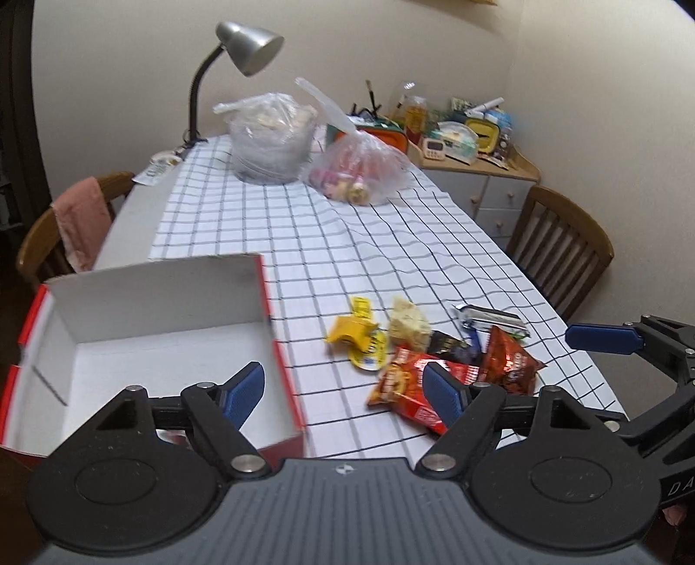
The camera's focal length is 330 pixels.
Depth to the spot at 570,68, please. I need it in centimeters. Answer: Around 76 cm.
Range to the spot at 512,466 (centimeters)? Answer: Around 5 cm.
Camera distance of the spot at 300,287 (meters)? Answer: Around 0.47 m.
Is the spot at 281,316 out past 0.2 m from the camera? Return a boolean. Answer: True
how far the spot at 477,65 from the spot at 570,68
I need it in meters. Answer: Around 0.39 m.
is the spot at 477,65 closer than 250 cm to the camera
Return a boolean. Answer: True
